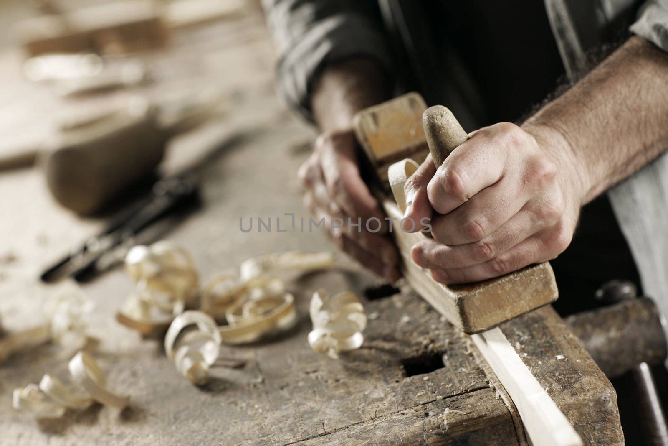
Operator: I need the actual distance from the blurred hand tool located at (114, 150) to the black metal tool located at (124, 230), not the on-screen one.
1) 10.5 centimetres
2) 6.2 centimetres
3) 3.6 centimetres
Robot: 1
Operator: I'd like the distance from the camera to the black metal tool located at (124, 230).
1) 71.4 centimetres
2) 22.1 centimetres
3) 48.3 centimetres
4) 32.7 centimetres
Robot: 1
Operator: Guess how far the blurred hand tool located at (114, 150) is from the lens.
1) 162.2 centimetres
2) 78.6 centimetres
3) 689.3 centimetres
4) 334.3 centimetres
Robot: 2
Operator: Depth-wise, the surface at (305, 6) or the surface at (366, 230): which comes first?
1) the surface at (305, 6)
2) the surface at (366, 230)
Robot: 2
